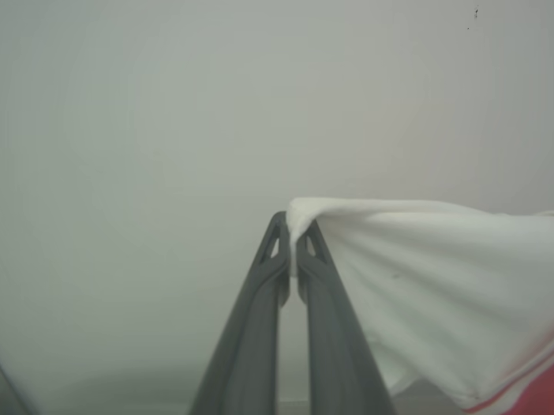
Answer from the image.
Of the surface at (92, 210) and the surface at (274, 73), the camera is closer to the surface at (274, 73).
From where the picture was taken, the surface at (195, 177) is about 41.1 centimeters away.
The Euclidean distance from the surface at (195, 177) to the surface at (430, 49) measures 35.9 centimeters.
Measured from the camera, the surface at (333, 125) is 37.6 centimeters away.
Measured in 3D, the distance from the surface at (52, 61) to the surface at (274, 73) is 28.3 centimeters.
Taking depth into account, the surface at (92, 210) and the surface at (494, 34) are 61.3 centimeters apart.
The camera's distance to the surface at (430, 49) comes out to 33.8 centimeters.
